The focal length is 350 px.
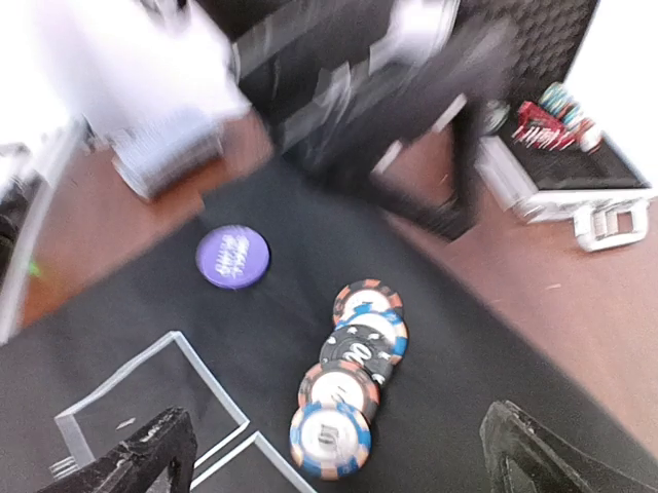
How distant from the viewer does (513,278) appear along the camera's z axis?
0.763 feet

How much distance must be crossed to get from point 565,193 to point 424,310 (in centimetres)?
16.6

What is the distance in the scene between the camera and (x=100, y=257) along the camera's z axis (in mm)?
233

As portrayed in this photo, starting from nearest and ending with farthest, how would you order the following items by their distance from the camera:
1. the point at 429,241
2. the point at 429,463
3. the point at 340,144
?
the point at 340,144 < the point at 429,463 < the point at 429,241

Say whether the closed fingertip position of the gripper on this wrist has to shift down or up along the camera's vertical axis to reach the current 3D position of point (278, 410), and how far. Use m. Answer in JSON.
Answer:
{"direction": "down", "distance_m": 0.035}

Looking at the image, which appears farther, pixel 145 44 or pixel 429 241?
pixel 145 44

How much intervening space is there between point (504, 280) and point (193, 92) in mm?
398

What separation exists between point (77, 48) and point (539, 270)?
533 millimetres

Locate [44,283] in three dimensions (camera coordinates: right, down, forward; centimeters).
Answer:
(-23.4, 3.2, 21.4)

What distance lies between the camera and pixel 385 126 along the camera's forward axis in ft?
0.269

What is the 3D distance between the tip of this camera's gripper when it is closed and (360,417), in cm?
7.6

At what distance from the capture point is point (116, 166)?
0.302m

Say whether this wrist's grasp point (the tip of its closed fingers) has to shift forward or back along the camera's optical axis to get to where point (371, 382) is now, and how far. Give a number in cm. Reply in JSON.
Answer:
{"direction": "forward", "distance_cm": 8.1}

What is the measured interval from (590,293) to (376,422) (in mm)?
198

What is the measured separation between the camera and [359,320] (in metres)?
0.196

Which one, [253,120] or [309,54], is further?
[253,120]

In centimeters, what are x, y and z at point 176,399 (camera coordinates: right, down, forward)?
(-8.9, 8.8, 17.0)

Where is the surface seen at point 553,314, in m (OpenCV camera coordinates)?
(0.158, 0.051, 0.213)

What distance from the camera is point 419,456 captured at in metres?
0.155

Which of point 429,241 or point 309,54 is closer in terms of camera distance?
point 309,54

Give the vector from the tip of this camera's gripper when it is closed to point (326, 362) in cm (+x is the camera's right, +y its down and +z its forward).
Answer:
(-0.5, 0.9, 8.8)

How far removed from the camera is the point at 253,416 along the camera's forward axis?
0.168 meters

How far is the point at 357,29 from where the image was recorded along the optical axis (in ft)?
0.265

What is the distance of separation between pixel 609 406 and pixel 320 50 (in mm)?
264

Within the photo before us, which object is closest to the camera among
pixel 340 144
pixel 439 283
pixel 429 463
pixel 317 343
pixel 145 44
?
pixel 340 144

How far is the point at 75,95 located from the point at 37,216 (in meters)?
0.187

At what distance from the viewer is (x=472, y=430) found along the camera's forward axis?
0.163 meters
